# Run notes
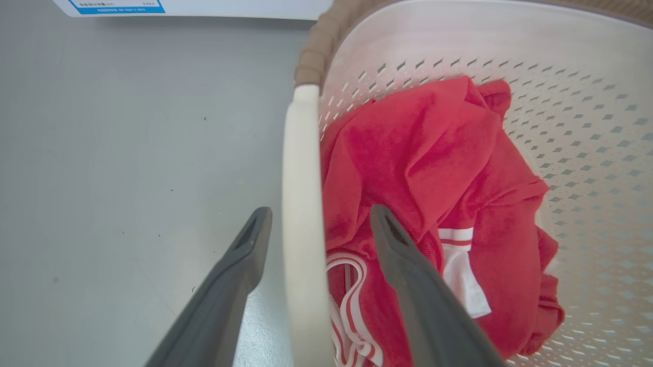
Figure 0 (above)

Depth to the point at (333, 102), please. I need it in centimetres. 13.2
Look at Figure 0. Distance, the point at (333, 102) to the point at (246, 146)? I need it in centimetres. 11.2
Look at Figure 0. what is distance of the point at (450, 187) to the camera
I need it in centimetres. 14.6
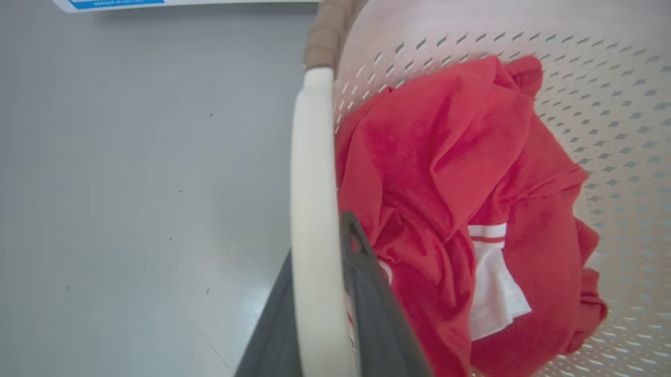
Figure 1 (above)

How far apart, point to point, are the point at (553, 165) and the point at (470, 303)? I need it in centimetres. 9.3
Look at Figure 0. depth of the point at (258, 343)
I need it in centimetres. 19.1
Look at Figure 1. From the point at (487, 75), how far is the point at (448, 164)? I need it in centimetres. 5.5
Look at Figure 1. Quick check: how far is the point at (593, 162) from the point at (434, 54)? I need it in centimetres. 20.4
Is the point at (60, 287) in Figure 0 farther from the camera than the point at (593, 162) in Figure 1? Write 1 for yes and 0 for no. 0
